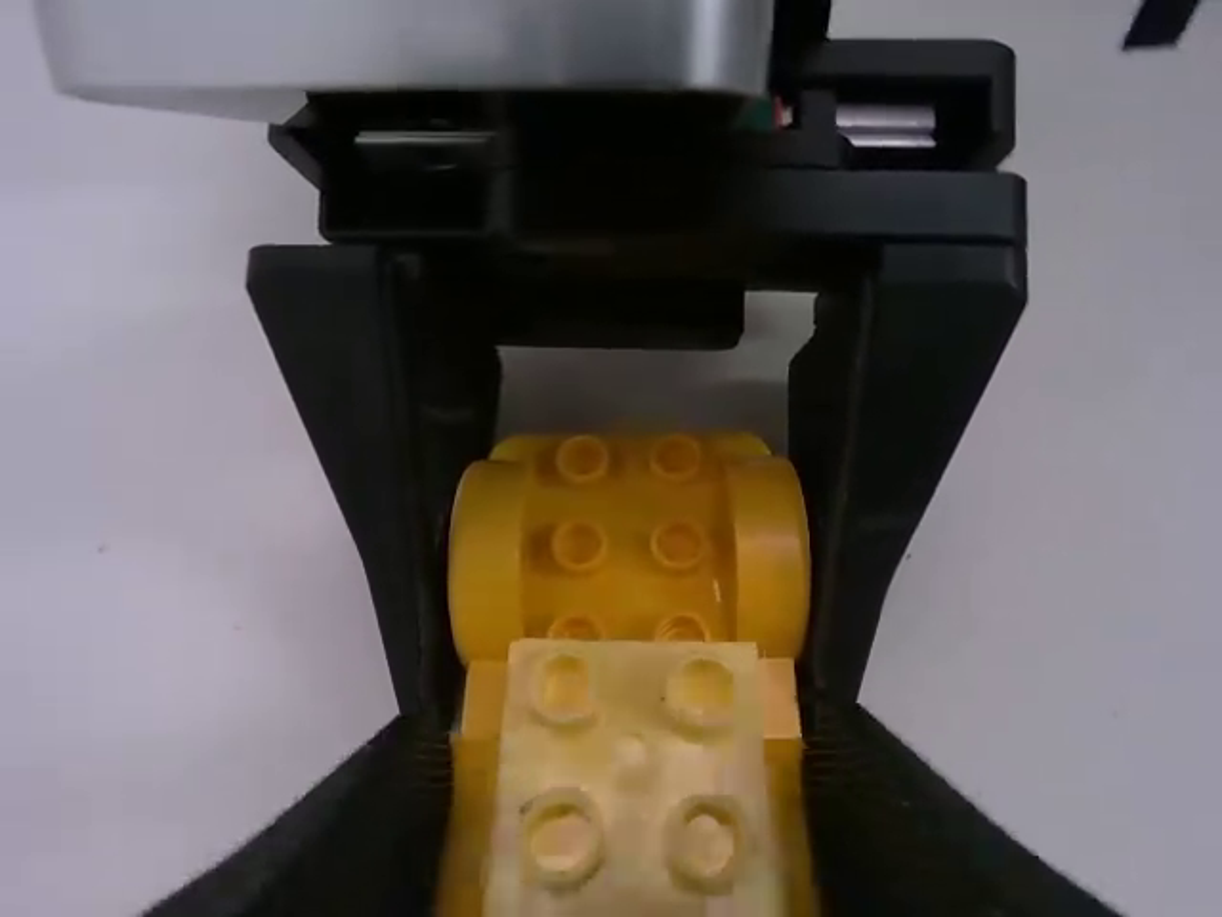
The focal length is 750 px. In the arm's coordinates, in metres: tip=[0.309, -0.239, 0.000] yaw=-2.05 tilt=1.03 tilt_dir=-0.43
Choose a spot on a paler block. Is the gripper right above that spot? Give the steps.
Paler block: at (631, 774)
Where the gripper would land: (631, 736)
Offset right in the picture ≈ 0.001 m
Offset up in the picture ≈ -0.005 m
Picture right, in the arm's axes = (cos(yaw), sin(yaw)) = (cos(-2.05), sin(-2.05)) = (-0.461, -0.887)
Picture up, in the arm's axes = (-sin(yaw), cos(yaw)) = (0.887, -0.461)
Move = offset right × picture right + offset up × picture up = 0.001 × (-0.461, -0.887) + (-0.005) × (0.887, -0.461) = (-0.005, 0.001) m
Target = tip + move = (0.309, -0.239) + (-0.005, 0.001) = (0.304, -0.238) m
Length of the move = √((-0.005)² + 0.001²) = 0.005 m
Lined up (within 0.02 m)? 0.005 < 0.02, so yes
